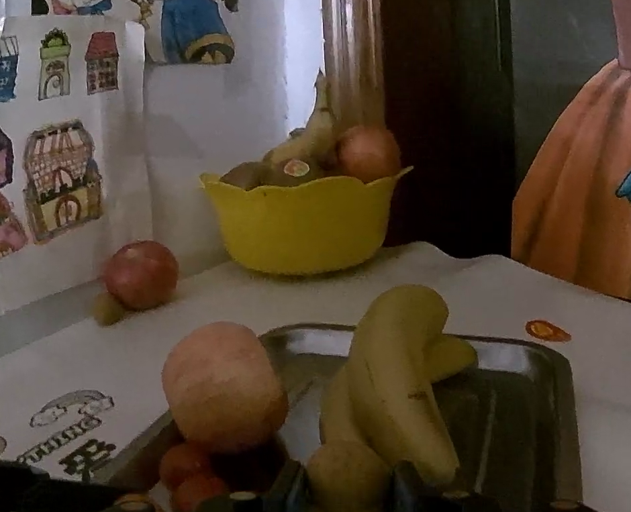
Question: Point column 345, row 168 — depth?
Answer: approx. 46.9 cm

Question: From where the camera sits, does point column 627, row 59 lie nearer than point column 83, row 404? Yes or no?
Answer: no

Question: What depth does the camera see point column 87, row 223 at?
Answer: approx. 44.8 cm

Question: How far does point column 468, row 105 lie from the point of view of this shot?
Answer: approx. 74.8 cm

Question: From this vantage point, how far off is point column 497, row 290?
Answer: approx. 44.5 cm

Question: Looking at this photo, what's the depth of point column 23, row 86?
Answer: approx. 37.9 cm

